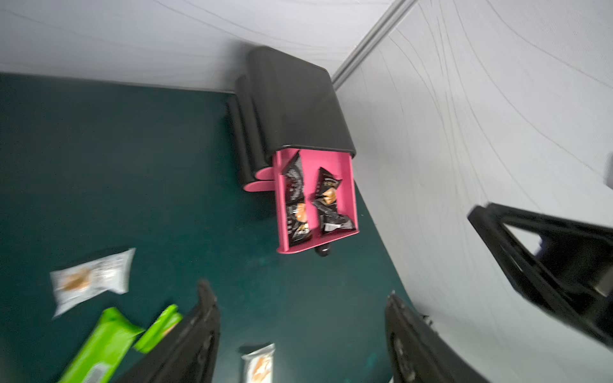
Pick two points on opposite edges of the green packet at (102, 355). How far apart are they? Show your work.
Real size ≈ 4.6 cm
Opposite edges: (84, 343), (117, 366)
Size in the image = √((117 - 84)² + (366 - 343)²) = 40 px
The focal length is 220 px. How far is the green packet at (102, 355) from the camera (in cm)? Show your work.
Distance from the camera = focal length · real size / size in the image = 220 · 4.6 / 40 = 25.3 cm
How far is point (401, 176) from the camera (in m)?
0.613
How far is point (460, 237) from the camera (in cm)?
53.0
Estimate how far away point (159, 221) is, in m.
0.350
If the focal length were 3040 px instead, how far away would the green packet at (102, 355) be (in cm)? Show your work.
Distance from the camera = focal length · real size / size in the image = 3040 · 4.6 / 40 = 349.6 cm
